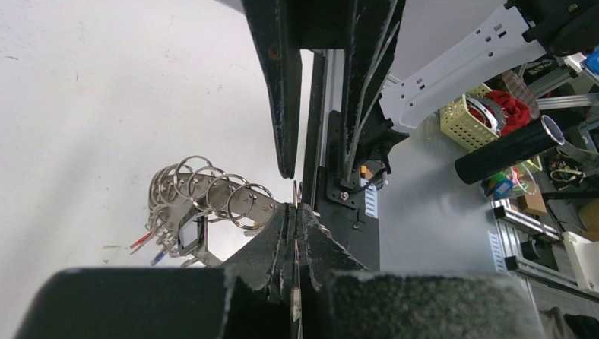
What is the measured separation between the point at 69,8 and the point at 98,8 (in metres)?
0.038

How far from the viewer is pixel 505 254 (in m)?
0.756

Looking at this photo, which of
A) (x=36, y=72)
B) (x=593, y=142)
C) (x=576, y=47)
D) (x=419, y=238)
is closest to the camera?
(x=576, y=47)

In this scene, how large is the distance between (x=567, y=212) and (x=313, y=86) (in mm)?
3626

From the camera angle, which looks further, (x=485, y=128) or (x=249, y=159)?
(x=485, y=128)

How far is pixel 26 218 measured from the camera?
339 millimetres

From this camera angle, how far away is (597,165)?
9.618 ft

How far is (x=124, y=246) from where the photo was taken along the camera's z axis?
373 mm

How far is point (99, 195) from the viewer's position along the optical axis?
0.382 metres

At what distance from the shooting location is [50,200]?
356 millimetres

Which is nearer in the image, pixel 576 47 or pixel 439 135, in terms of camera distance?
pixel 576 47

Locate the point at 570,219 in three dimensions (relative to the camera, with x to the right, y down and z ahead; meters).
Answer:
(2.603, 0.478, 3.126)

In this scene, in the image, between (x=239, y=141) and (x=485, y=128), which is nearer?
(x=239, y=141)

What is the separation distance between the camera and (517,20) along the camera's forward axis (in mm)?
378

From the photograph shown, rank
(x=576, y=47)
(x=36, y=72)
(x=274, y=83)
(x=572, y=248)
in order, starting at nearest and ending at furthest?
(x=274, y=83), (x=576, y=47), (x=36, y=72), (x=572, y=248)

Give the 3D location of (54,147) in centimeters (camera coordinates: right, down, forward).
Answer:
(-28.5, -2.5, 38.0)

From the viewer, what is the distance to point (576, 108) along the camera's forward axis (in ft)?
9.894

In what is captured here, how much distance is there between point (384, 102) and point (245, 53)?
27.3 cm

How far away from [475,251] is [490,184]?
0.192 m

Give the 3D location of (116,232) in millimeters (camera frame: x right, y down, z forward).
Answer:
(-209, 73, 375)

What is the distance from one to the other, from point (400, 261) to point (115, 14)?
613 millimetres

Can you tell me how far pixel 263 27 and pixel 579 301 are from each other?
1.126m

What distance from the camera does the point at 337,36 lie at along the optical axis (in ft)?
0.564
